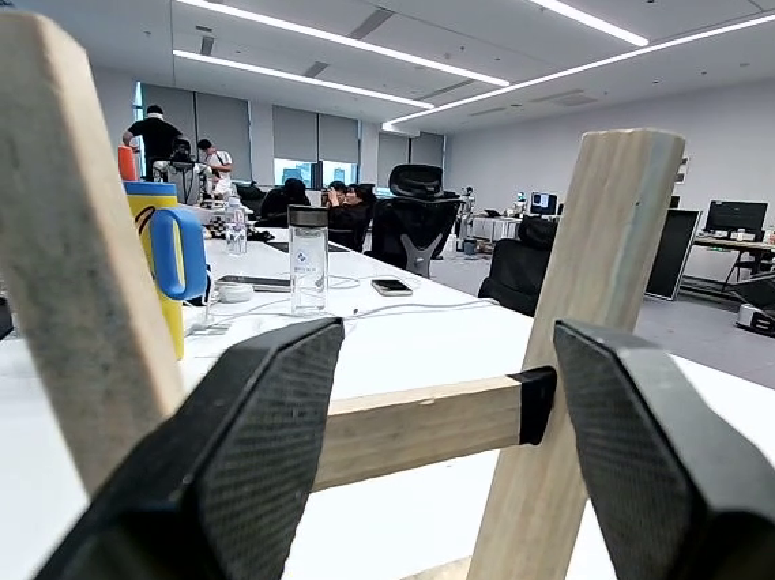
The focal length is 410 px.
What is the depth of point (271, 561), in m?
0.066
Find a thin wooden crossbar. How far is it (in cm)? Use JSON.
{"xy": [420, 422], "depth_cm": 13.2}
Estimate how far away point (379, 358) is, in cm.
54.9
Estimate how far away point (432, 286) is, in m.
1.015
